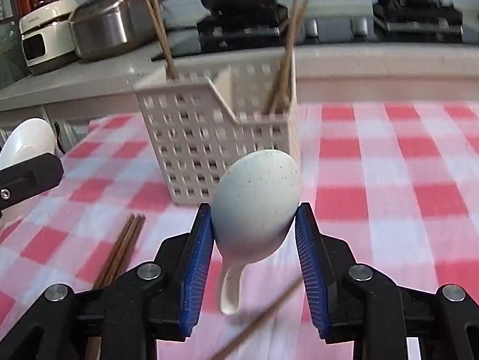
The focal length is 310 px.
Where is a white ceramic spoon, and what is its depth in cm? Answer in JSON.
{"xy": [256, 199], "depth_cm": 10.9}
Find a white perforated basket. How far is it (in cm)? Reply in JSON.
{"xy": [206, 119], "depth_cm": 28.5}
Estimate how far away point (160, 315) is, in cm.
6.5
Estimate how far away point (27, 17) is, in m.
0.827
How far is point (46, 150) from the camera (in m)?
0.144
